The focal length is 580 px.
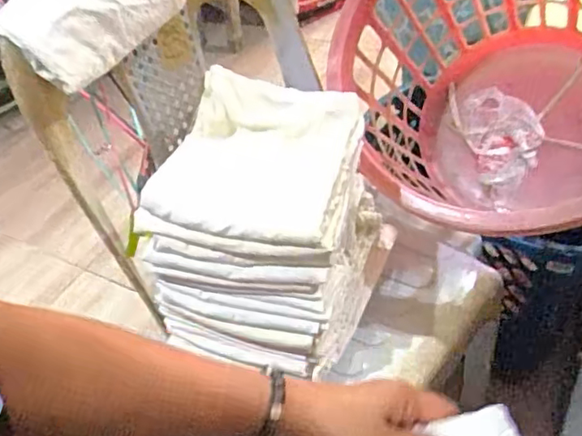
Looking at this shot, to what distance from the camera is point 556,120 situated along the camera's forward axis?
100.5 cm

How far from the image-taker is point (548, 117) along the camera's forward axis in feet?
3.293

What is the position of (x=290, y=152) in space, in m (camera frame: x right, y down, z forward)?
(-0.001, -0.072, 0.637)

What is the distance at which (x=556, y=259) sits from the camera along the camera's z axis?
0.798m

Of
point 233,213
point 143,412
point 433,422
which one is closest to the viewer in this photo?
point 143,412

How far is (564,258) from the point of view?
0.794 metres

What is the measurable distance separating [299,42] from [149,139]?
9.56 inches

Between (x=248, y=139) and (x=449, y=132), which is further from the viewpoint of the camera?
(x=449, y=132)

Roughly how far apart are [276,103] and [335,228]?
197 millimetres

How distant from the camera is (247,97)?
0.679 metres

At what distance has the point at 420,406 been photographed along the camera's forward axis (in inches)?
17.55

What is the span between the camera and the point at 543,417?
100.5cm

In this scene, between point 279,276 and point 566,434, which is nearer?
point 279,276

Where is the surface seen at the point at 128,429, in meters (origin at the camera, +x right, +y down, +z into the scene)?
(-0.111, 0.144, 0.402)

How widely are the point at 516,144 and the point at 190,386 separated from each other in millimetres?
771

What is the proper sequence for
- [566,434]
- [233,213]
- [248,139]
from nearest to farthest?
1. [233,213]
2. [248,139]
3. [566,434]

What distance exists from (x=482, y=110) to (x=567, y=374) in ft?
1.577

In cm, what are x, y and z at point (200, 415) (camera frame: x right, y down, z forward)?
(-6.3, 13.8, 41.1)

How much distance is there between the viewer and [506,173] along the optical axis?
981 mm

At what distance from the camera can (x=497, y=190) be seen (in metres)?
0.995

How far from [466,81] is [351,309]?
23.75 inches

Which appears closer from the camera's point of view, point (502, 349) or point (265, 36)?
point (502, 349)

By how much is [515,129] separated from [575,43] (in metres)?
0.164
